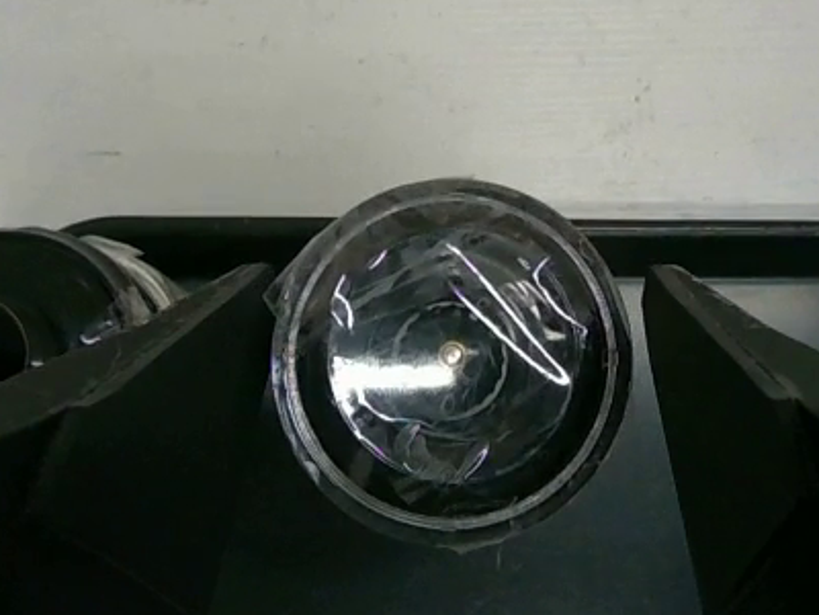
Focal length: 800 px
Relative to the hand, does the dark-capped shaker at [25, 285] fall on the left or right?
(A) right (B) left
Answer: (B) left
What distance is the dark-capped shaker at [25, 285] from the camera at?
(A) 10.3in (B) 5.8in
Answer: (B) 5.8in
